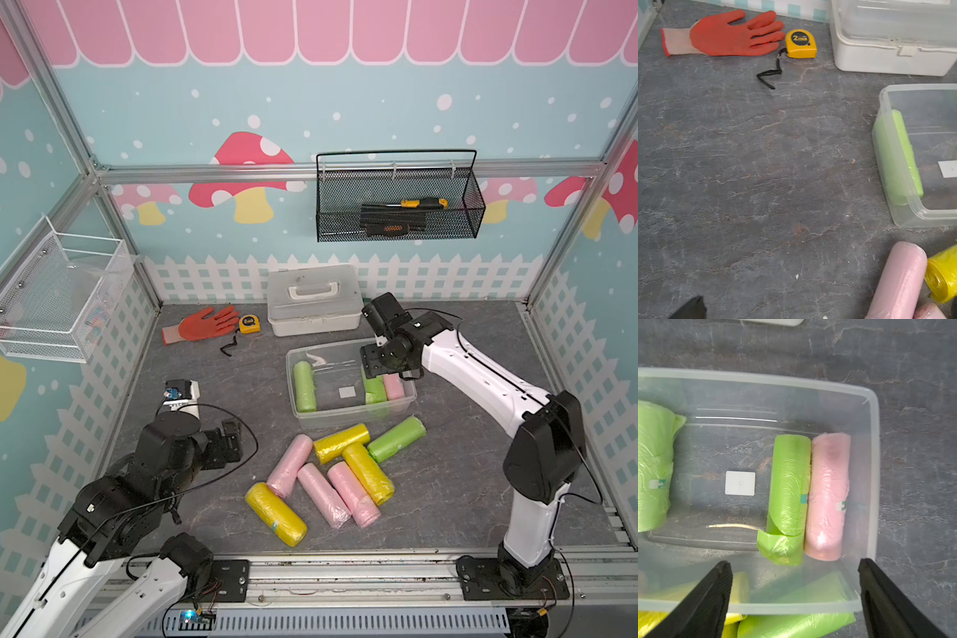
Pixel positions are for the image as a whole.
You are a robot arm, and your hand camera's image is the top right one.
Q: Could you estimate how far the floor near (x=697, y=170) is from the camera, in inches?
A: Looks like 15.3 inches.
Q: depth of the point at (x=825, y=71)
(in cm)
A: Around 50.4 centimeters.
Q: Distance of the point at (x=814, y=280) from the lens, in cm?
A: Around 32.0 centimeters.
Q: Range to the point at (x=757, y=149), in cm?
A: Around 41.0 centimeters.
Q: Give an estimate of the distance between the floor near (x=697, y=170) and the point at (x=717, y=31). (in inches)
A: About 10.8 inches apart.
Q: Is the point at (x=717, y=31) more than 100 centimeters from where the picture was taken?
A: No
